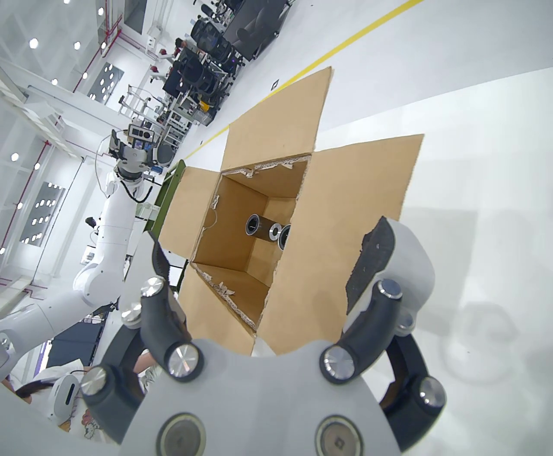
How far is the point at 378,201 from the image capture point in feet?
0.543

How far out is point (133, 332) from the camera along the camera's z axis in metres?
0.074

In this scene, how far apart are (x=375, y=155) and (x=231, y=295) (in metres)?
0.284

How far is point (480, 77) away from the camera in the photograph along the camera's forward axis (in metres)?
0.745

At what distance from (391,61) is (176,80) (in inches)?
138.17

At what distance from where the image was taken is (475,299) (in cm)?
21.2

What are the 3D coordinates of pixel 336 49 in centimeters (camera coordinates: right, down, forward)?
(52.8, -134.9, 156.2)

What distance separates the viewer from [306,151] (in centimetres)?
26.3

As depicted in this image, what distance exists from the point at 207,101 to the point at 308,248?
399.2 centimetres

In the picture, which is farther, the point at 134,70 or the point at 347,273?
the point at 134,70

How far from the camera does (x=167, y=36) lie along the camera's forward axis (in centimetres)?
494.1

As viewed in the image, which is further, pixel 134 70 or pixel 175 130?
pixel 134 70

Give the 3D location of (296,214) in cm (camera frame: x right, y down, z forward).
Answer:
(3.0, -0.6, 24.5)

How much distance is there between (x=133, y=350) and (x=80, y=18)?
7.430 meters

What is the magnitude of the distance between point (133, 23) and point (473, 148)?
8.402 m

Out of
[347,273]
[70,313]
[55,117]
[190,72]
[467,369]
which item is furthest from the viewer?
[55,117]

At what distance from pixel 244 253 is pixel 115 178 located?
1.323 ft

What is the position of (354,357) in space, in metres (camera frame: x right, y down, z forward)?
(0.024, 0.039, 0.056)

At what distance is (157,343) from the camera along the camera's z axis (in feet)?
0.207

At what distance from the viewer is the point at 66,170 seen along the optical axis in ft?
16.532

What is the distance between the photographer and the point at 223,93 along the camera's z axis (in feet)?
11.217

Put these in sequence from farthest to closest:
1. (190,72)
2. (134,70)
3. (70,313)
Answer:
(134,70)
(190,72)
(70,313)
